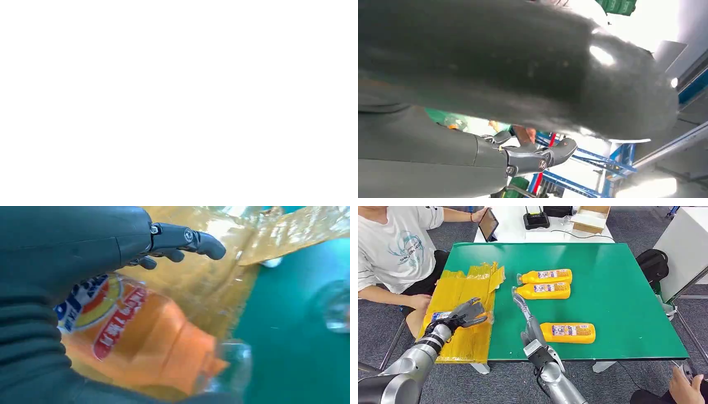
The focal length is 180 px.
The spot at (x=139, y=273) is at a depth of 227 mm.
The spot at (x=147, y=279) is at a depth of 225 mm.
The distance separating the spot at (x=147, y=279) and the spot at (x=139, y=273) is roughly 14 mm.
